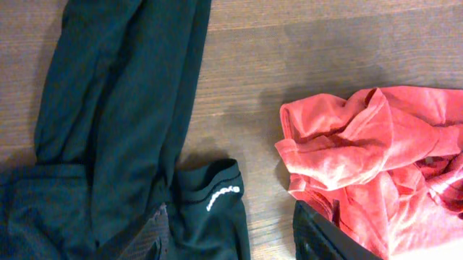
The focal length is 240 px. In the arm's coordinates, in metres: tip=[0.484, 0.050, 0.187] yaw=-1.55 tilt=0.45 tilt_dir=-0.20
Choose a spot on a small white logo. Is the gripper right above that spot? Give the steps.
Small white logo: at (234, 188)
Where the gripper would land: (214, 154)
Gap right in the image ≈ 0.024 m
Gap up in the image ≈ -0.040 m
Image right, in the arm's axes = (cos(yaw), sin(yaw)) = (cos(-1.55), sin(-1.55)) = (0.021, -1.000)
Image up, in the arm's axes = (-sin(yaw), cos(yaw)) = (1.000, 0.021)
Move = gap right × image right + gap up × image up = 0.024 × (0.021, -1.000) + (-0.040) × (1.000, 0.021) = (-0.039, -0.025) m
Target = tip + move = (0.484, 0.050) + (-0.039, -0.025) = (0.445, 0.025) m
Length of the move = √((-0.039)² + (-0.025)²) = 0.046 m
Lined up (within 0.02 m)? 0.046 ≥ 0.02, so no
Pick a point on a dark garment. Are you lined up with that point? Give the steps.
Dark garment: at (118, 97)
Where the gripper would land: (214, 154)
Gap right in the image ≈ -0.105 m
Gap up in the image ≈ 0.065 m
Image right, in the arm's axes = (cos(yaw), sin(yaw)) = (cos(-1.55), sin(-1.55)) = (0.021, -1.000)
Image up, in the arm's axes = (-sin(yaw), cos(yaw)) = (1.000, 0.021)
Move = gap right × image right + gap up × image up = -0.105 × (0.021, -1.000) + 0.065 × (1.000, 0.021) = (0.063, 0.106) m
Target = tip + move = (0.484, 0.050) + (0.063, 0.106) = (0.547, 0.156) m
Length of the move = √(0.063² + 0.106²) = 0.123 m
Lined up (within 0.02 m)? 0.123 ≥ 0.02, so no
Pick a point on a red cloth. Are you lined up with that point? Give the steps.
Red cloth: at (370, 147)
Where the gripper would land: (214, 154)
Gap right in the image ≈ 0.162 m
Gap up in the image ≈ 0.015 m
Image right, in the arm's axes = (cos(yaw), sin(yaw)) = (cos(-1.55), sin(-1.55)) = (0.021, -1.000)
Image up, in the arm's axes = (-sin(yaw), cos(yaw)) = (1.000, 0.021)
Move = gap right × image right + gap up × image up = 0.162 × (0.021, -1.000) + 0.015 × (1.000, 0.021) = (0.018, -0.162) m
Target = tip + move = (0.484, 0.050) + (0.018, -0.162) = (0.502, -0.112) m
Length of the move = √(0.018² + (-0.162)²) = 0.163 m
Lined up (within 0.02 m)? 0.163 ≥ 0.02, so no
